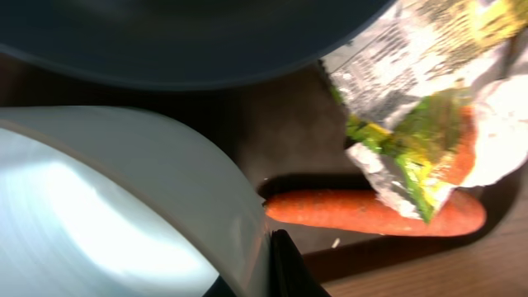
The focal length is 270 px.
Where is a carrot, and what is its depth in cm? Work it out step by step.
Location: (345, 209)
Edges: (374, 233), (375, 193)
Size in the image = sqrt((375 - 374)^2 + (233 - 193)^2) = 40 px
True size ≈ 2.2 cm
Depth = focal length * true size / size in the image = 270 * 2.2 / 40 = 14.8 cm
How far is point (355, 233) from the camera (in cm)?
16.8
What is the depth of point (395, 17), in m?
0.116
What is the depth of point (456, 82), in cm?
13.3
